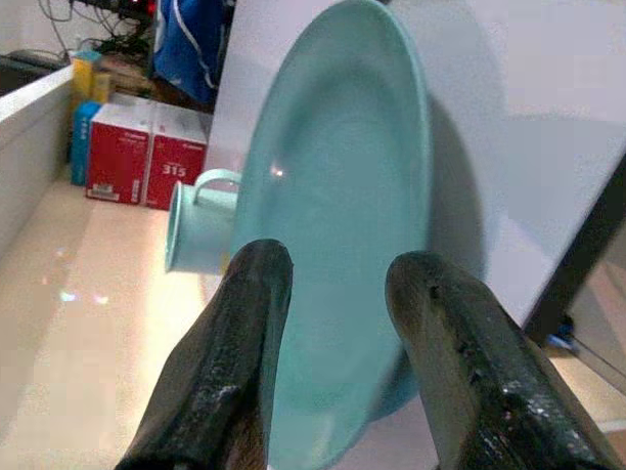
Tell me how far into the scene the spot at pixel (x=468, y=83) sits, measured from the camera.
The camera is 15.3 cm from the spot at pixel (x=468, y=83).
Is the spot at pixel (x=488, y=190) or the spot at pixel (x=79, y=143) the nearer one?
Pretty sure it's the spot at pixel (x=488, y=190).
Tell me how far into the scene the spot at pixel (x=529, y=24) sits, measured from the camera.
The camera is 13.3 cm from the spot at pixel (x=529, y=24).
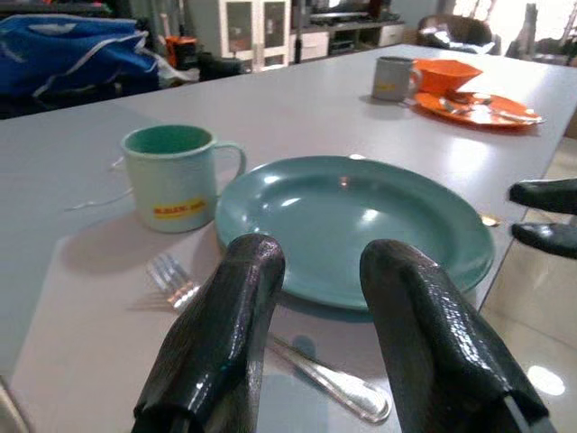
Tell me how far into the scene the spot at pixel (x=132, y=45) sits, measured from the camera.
The camera is 76.0 cm from the spot at pixel (x=132, y=45).
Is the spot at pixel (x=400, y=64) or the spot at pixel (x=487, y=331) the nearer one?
Pretty sure it's the spot at pixel (x=487, y=331).
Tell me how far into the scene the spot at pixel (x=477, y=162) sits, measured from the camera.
The camera is 49.2 cm from the spot at pixel (x=477, y=162).
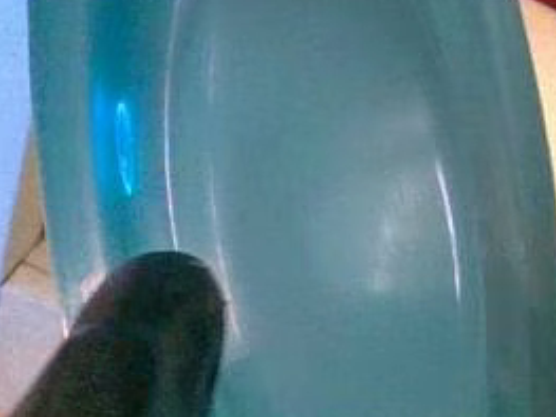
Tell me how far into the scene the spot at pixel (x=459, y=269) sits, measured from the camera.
The camera is 10.9 cm from the spot at pixel (x=459, y=269).
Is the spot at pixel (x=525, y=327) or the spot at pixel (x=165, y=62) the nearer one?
Pretty sure it's the spot at pixel (x=525, y=327).
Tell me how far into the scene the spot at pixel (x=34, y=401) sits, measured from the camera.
The camera is 6.8 cm from the spot at pixel (x=34, y=401).
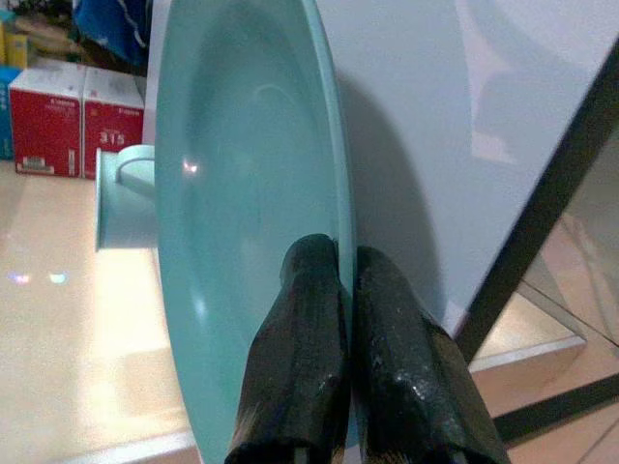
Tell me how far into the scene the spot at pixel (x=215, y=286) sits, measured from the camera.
The camera is 23.0 cm from the spot at pixel (x=215, y=286).
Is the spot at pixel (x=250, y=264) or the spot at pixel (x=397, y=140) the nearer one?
Pretty sure it's the spot at pixel (x=397, y=140).
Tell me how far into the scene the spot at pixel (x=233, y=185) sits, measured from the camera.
The camera is 18.9 cm from the spot at pixel (x=233, y=185).
